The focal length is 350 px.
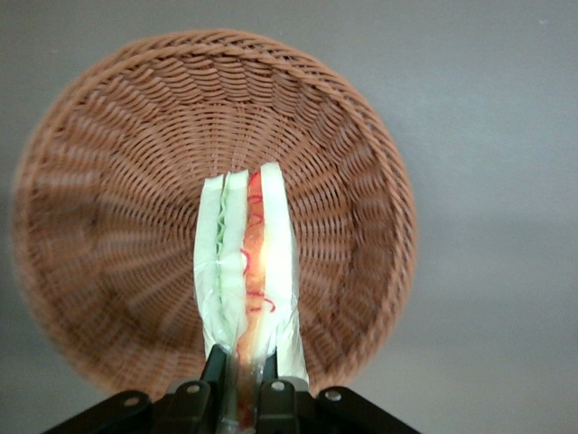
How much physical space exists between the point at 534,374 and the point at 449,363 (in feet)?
0.278

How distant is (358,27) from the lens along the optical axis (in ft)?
0.933

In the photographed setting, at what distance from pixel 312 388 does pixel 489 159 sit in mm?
242

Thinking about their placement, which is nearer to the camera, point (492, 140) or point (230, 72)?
point (230, 72)

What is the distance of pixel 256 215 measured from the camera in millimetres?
186

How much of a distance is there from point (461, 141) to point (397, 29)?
10.8 centimetres

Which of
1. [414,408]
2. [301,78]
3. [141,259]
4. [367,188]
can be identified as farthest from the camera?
[414,408]

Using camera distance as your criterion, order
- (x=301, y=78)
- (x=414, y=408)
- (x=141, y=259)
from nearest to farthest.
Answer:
(x=301, y=78) < (x=141, y=259) < (x=414, y=408)

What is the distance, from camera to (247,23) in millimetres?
282

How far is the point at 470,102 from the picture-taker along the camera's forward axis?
0.296 meters

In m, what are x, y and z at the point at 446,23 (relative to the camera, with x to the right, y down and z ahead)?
(0.128, -0.163, 0.286)

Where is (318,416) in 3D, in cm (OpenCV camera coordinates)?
(0.8, 5.9, 10.5)

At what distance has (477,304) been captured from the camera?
0.323 meters

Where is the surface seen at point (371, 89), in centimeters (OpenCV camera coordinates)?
(6.7, -11.0, 29.2)

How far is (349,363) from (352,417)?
18.0 centimetres

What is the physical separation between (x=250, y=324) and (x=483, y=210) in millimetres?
251

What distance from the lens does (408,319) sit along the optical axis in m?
0.323

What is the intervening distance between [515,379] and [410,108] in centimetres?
27.5

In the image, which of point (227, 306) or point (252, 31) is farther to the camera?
point (252, 31)

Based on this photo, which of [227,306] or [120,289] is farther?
[120,289]

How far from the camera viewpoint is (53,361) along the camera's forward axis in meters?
0.319

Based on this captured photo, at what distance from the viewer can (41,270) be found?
0.258 metres

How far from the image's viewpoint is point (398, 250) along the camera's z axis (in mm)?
253
